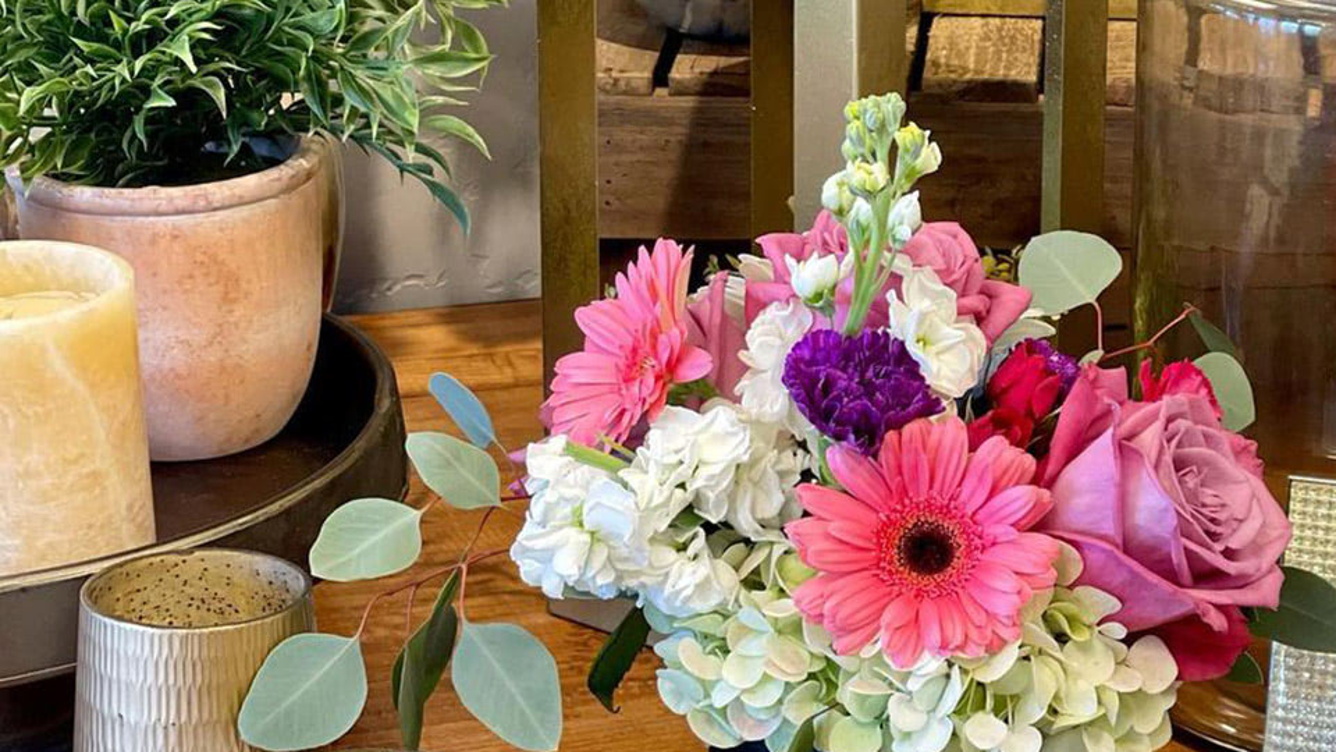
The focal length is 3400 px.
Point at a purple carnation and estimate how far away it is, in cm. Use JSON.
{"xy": [857, 385], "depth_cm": 118.4}
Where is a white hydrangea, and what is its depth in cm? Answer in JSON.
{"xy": [927, 699], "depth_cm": 119.7}
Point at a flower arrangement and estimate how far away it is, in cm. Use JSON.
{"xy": [857, 522], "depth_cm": 119.2}
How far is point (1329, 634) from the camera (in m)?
1.307
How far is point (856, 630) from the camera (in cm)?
118.2
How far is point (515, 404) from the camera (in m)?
1.905
